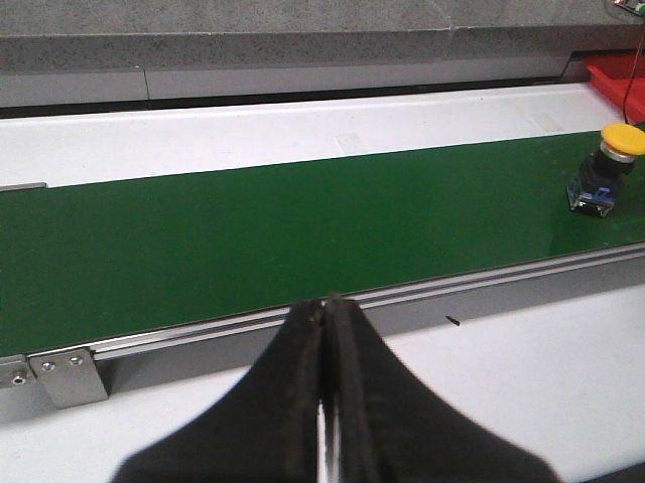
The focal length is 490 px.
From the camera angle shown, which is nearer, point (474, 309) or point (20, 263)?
point (20, 263)

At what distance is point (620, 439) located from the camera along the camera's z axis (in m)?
0.368

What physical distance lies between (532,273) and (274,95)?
386 millimetres

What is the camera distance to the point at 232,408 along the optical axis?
72mm

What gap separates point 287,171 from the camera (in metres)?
0.438

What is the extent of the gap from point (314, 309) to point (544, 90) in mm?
735

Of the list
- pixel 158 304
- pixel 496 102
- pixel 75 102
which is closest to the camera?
pixel 158 304

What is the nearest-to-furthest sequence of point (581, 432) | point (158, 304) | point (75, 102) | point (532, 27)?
point (158, 304)
point (581, 432)
point (75, 102)
point (532, 27)

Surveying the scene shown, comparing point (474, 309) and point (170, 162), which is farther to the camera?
point (170, 162)

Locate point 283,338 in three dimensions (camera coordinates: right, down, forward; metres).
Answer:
(-0.008, 0.023, 0.097)

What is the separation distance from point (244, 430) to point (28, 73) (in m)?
0.581

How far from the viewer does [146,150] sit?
0.541m

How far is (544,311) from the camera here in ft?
1.455

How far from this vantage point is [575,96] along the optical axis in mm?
728

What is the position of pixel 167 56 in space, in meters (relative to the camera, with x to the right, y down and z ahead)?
(-0.172, -0.180, 0.551)

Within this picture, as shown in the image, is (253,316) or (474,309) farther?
(474,309)

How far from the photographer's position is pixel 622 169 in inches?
15.68

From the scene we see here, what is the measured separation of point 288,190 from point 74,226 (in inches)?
6.55

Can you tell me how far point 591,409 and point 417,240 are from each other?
0.602ft

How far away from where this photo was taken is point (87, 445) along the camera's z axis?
1.080 feet

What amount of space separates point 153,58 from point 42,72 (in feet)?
0.379

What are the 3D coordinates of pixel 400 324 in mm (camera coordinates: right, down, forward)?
(66, 90, 421)

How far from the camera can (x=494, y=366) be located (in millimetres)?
401
